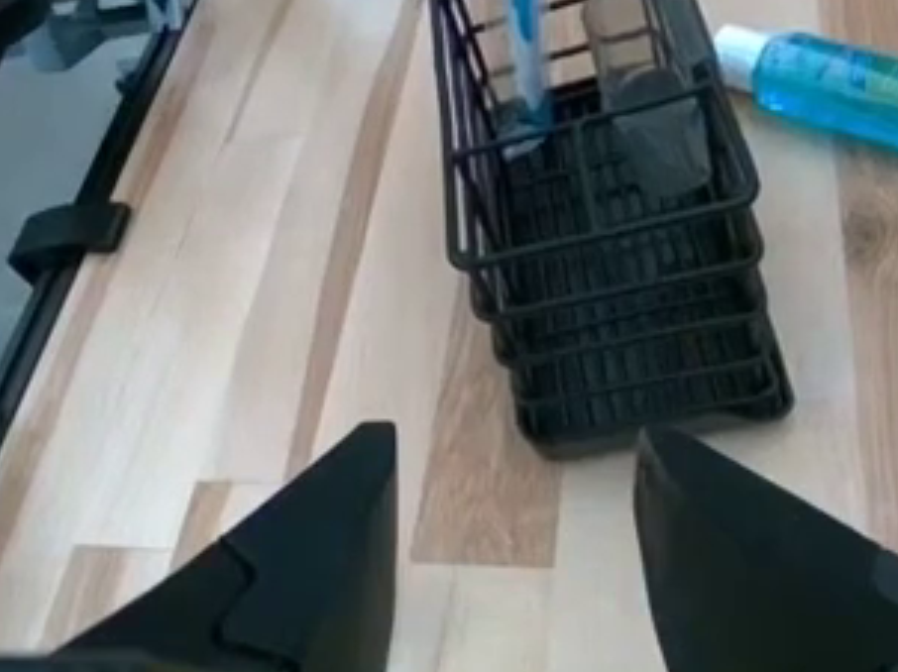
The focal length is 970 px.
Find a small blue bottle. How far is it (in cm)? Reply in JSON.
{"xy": [884, 99], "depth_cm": 32.3}
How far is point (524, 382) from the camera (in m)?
0.290
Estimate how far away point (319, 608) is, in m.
0.066
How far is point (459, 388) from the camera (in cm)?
33.3
